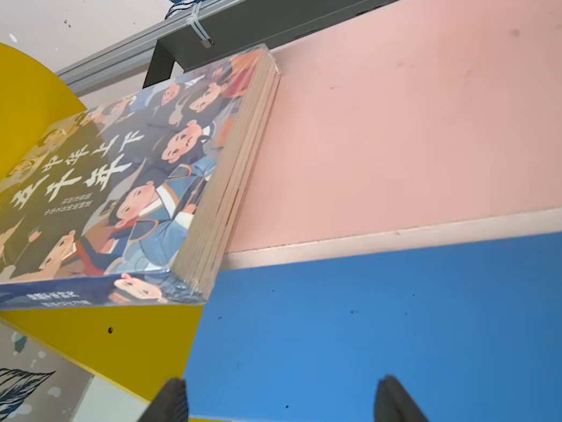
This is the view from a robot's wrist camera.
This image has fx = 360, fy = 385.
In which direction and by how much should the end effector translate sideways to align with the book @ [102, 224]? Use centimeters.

Estimate: 8.6 cm to the left.

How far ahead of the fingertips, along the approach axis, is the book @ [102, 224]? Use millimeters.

Approximately 89 mm.

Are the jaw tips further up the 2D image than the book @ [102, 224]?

No.

